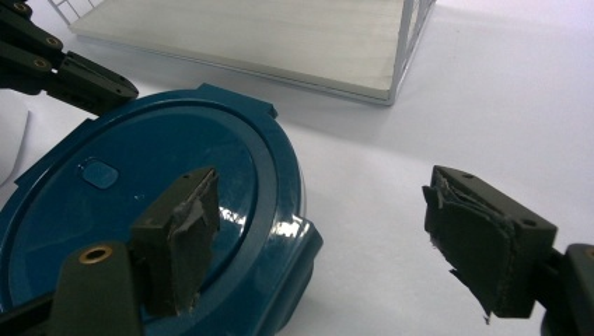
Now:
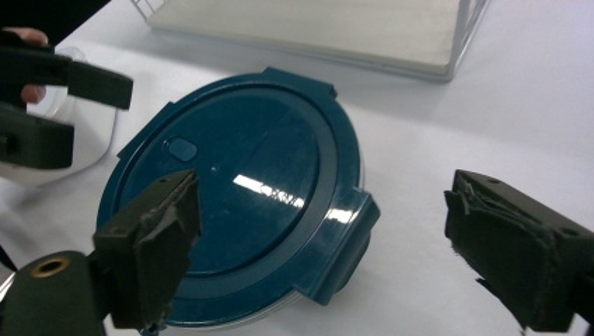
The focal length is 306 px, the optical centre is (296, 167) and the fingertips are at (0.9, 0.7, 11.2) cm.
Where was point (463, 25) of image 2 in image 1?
[402, 53]
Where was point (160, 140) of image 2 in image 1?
[72, 164]
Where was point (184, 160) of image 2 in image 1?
[101, 187]
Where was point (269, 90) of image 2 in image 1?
[203, 108]
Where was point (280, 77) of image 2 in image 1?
[216, 95]
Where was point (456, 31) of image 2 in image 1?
[396, 58]
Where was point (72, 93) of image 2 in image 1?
out of view
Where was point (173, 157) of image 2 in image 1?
[87, 184]
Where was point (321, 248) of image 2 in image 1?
[260, 286]
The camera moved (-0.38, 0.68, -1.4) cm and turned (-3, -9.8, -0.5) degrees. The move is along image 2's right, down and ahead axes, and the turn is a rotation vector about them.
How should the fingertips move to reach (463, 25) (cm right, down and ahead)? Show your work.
In image 1: (402, 53)
Lens distortion: small
With the camera's turn undone = (402, 53) rotated by (3, 9.8, 0.5) degrees = (469, 25)
Disparity in x = 469 − 463 = 6 px, too small to triangulate
Depth ≈ 19.9 cm
Right of the camera ≈ 11.0 cm
Down from the camera ≈ -9.3 cm
Offset = (right, down, depth) − fingertips = (11.0, -9.3, 19.9) − (0.9, 0.7, 11.2) = (10.1, -10.0, 8.7) cm
Between the fingers? no
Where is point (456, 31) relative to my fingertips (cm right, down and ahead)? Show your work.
In image 1: (396, 58)
Lens distortion: small
With the camera's turn undone = (396, 58) rotated by (3, 9.8, 0.5) degrees = (462, 32)
Disparity in x = 462 − 456 = 6 px, too small to triangulate
Depth ≈ 20.2 cm
Right of the camera ≈ 10.7 cm
Down from the camera ≈ -9.1 cm
Offset = (right, down, depth) − fingertips = (10.7, -9.1, 20.2) − (0.9, 0.7, 11.2) = (9.8, -9.8, 9.0) cm
Between the fingers? no
